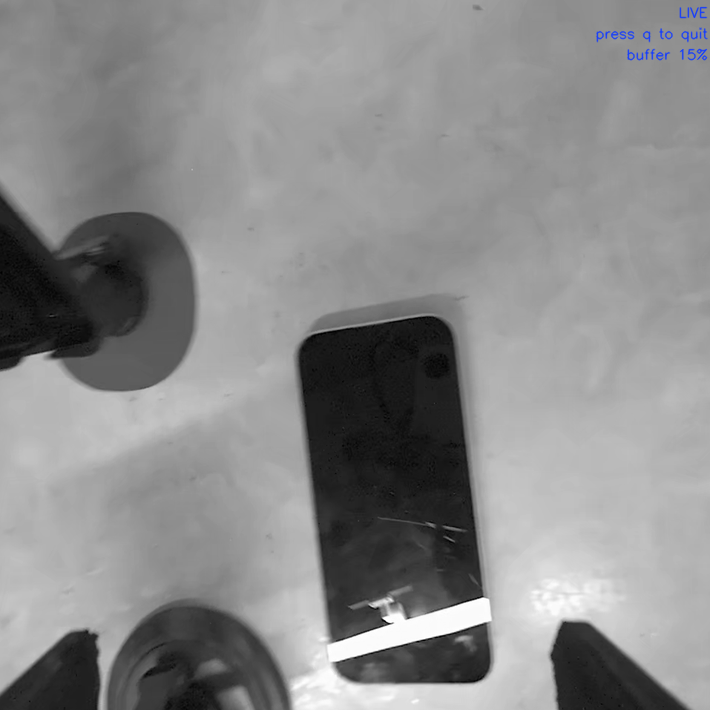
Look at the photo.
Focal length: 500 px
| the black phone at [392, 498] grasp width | 69mm |
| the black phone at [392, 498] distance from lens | 217mm |
